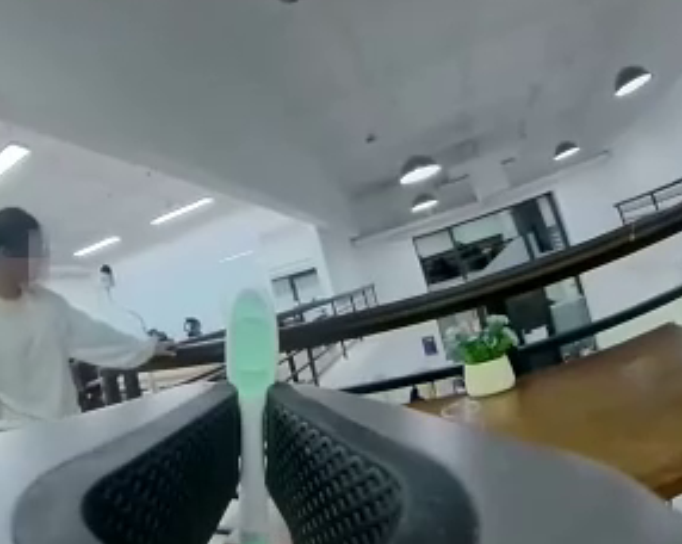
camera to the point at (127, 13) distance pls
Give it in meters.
1.64 m

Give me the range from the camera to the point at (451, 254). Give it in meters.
7.02 m

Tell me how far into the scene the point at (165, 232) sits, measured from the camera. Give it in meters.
5.62 m

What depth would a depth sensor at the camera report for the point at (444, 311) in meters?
1.05 m

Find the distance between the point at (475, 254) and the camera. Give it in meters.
6.92 m

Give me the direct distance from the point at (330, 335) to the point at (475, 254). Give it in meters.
6.37 m

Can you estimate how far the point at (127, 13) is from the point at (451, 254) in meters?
6.51 m

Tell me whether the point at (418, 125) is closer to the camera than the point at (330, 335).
no

